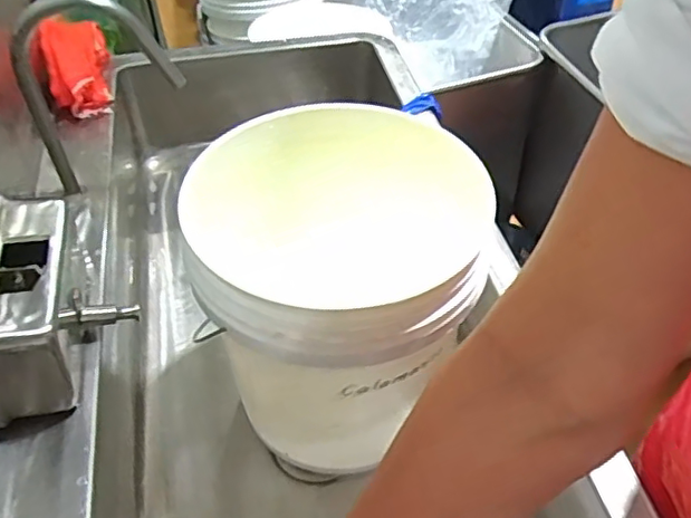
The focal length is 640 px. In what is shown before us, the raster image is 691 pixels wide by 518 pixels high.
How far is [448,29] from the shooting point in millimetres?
1613

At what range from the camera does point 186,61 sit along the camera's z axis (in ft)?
3.64

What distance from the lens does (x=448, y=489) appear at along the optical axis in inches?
13.43

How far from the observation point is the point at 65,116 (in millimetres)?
967

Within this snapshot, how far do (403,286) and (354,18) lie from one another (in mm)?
1039

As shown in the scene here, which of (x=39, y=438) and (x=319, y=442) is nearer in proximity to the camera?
(x=39, y=438)

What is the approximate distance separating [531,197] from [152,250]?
1.02 meters

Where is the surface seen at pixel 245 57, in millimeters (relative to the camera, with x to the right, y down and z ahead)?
(-173, -348, 1123)

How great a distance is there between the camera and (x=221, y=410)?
2.692 feet

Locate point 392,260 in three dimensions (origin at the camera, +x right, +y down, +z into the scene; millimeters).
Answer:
(55, 2, 755)

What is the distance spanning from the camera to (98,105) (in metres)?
0.97

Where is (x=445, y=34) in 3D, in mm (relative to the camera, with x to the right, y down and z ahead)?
(251, -560, 1616)

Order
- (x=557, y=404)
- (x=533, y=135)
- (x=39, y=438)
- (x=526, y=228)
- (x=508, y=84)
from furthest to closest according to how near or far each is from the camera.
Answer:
(x=526, y=228) > (x=533, y=135) > (x=508, y=84) > (x=39, y=438) > (x=557, y=404)

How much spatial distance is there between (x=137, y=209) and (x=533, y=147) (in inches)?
36.93

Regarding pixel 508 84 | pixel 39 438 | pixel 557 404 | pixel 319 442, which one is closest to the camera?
pixel 557 404

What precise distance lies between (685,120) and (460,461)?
0.20 meters

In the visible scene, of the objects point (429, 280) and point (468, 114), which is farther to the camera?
point (468, 114)

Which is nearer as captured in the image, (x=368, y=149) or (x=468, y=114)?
(x=368, y=149)

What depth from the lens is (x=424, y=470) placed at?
0.35 meters

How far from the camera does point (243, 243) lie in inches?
28.39

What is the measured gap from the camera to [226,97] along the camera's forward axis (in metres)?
1.16

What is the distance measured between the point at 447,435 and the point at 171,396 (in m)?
0.56

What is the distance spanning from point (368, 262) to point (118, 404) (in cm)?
38.0
